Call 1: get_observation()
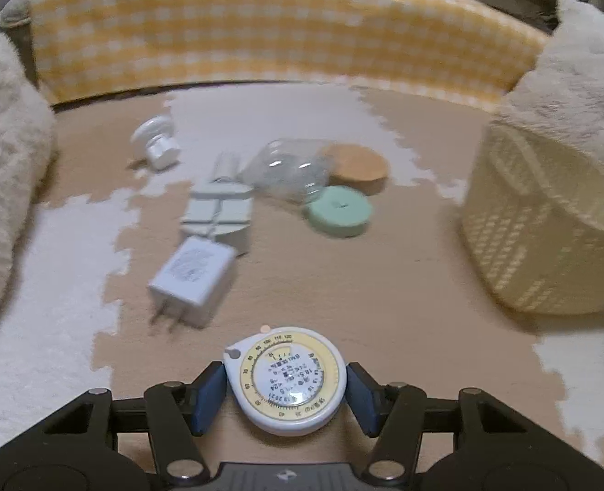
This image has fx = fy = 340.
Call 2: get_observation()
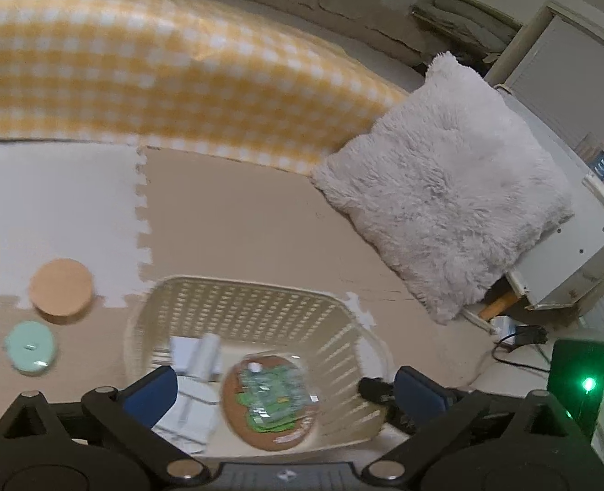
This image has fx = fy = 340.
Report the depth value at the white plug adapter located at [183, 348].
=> 27.9 centimeters
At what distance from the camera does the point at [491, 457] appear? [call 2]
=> 5.4 centimeters
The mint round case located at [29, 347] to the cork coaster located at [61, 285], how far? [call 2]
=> 7.0 centimeters
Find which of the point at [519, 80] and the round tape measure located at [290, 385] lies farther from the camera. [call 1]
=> The point at [519, 80]
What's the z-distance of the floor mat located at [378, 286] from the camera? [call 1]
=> 22.5 centimeters
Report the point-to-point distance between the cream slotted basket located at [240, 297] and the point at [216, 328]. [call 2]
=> 4.6 centimeters
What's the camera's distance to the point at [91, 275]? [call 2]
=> 29.1 centimeters
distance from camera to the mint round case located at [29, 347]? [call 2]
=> 21.7 centimeters
